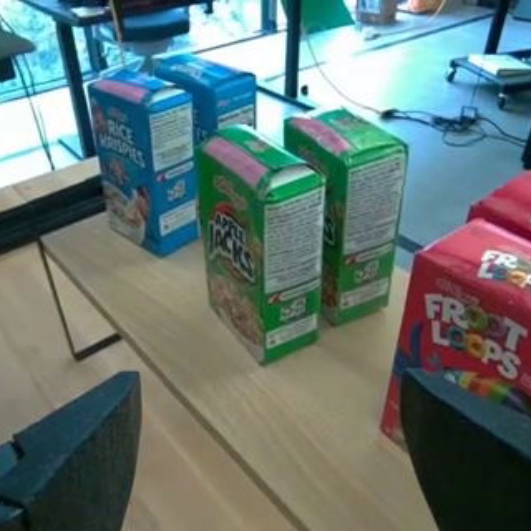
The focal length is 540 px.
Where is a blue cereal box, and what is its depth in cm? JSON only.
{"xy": [140, 108], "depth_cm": 35.8}
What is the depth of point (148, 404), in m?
0.506
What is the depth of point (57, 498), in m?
0.068
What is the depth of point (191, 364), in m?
0.341
